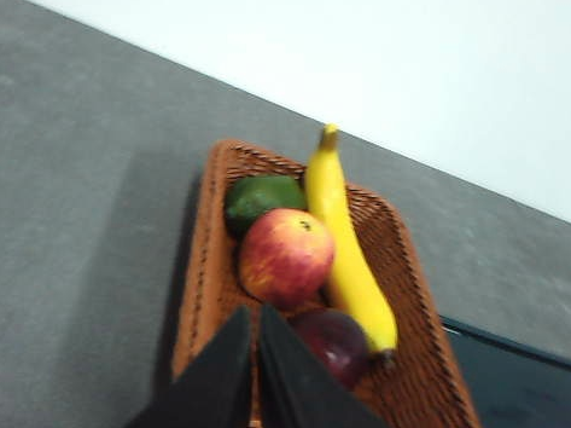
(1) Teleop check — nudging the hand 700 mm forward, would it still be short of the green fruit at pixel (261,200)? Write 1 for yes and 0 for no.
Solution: 0
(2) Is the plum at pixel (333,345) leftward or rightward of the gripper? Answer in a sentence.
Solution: To grasp the plum at pixel (333,345), the jaws have to slide right.
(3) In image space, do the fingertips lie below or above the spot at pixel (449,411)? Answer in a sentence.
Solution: In the image, the fingertips are above the spot at pixel (449,411).
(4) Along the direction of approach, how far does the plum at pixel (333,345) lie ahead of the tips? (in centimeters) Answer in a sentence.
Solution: The along-axis distance from the fingertips to the plum at pixel (333,345) works out to 17.2 cm.
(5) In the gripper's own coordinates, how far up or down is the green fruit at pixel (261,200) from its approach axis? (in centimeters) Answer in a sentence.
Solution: For the arm to point straight at the green fruit at pixel (261,200), its up/down shift in the gripper's own frame is 9.1 cm down.
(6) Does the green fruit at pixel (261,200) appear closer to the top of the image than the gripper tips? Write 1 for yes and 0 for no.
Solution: 1.
